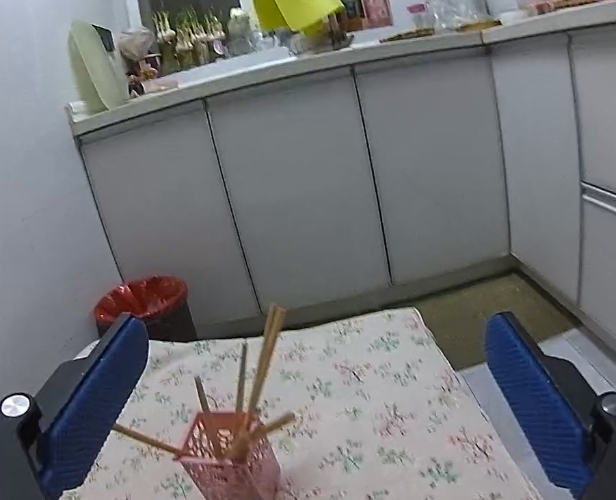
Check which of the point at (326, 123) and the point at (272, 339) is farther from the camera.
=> the point at (326, 123)
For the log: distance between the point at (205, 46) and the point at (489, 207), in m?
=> ~1.200 m
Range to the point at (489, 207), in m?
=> ~1.166 m
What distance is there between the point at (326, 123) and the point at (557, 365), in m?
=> ~1.040 m
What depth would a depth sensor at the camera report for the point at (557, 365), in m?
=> ~0.081 m
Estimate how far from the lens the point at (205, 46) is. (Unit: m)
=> ~1.481 m
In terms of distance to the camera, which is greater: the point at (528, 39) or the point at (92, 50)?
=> the point at (92, 50)
